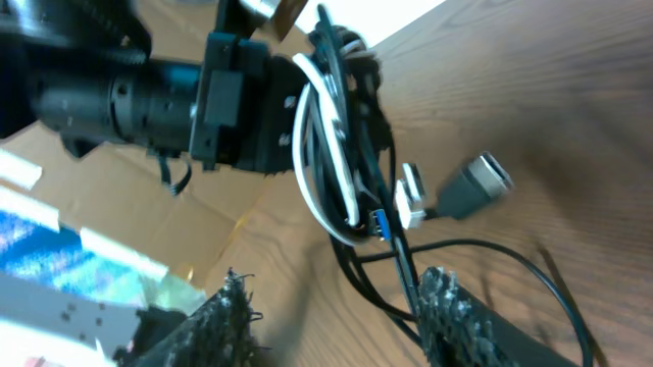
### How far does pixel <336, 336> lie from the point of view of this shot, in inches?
Approximately 13.9 in

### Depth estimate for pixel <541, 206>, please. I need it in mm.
Approximately 249 mm

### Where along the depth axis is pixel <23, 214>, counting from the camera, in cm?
Approximately 77.7 cm

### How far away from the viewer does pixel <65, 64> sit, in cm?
Approximately 17.8 cm

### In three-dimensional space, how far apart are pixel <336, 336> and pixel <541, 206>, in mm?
Approximately 237 mm

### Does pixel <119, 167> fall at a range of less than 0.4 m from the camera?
No

